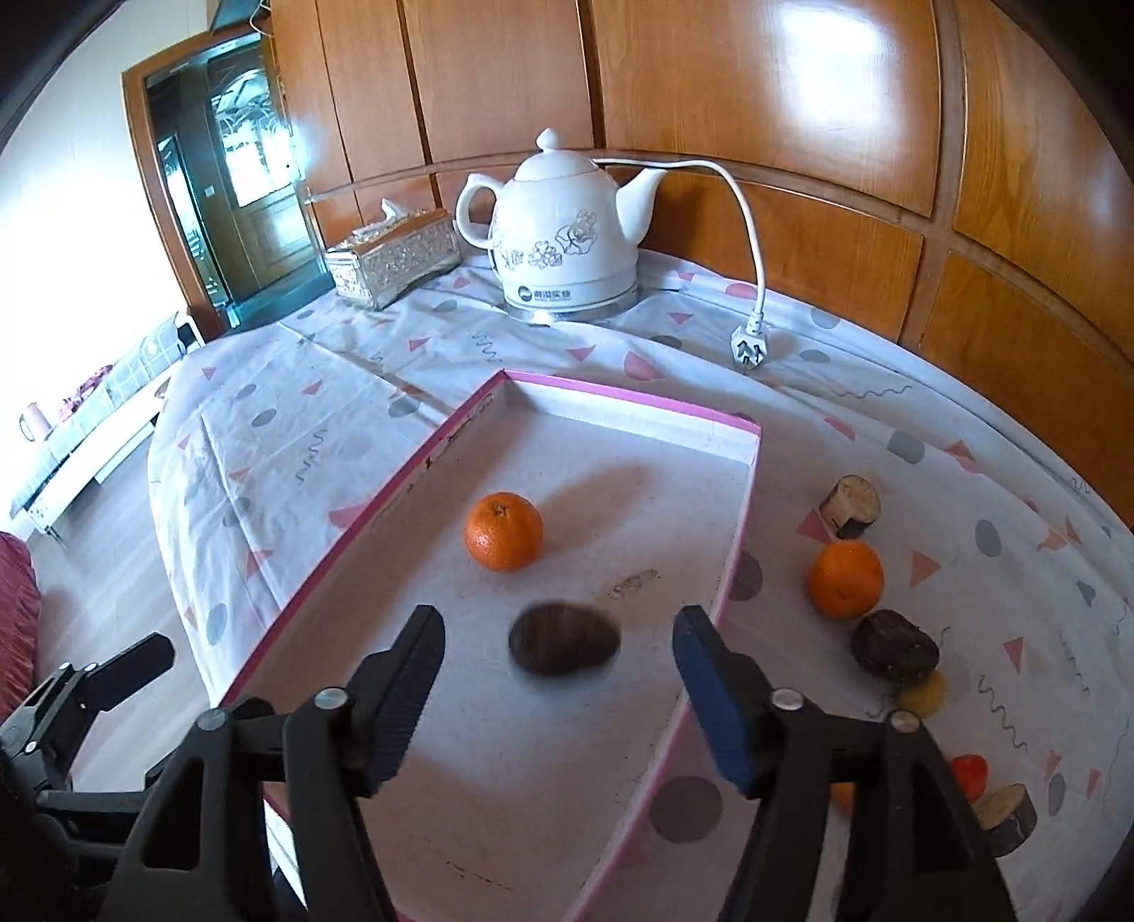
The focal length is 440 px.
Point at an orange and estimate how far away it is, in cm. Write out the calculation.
Location: (502, 526)
Edge pixels: (503, 492), (503, 571)
Apparent size = 571 − 492 = 79 px
Real size ≈ 3.8 cm
Depth = focal length × real size ÷ apparent size = 440 × 3.8 ÷ 79 = 21.2 cm
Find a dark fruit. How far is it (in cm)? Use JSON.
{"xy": [553, 638], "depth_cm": 17.9}
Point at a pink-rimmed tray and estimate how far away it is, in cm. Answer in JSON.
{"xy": [521, 789], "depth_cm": 15.2}
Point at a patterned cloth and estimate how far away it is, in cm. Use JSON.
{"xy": [285, 424], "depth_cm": 36.5}
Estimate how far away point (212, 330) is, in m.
1.641
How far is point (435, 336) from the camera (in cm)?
42.7
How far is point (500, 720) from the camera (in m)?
0.174
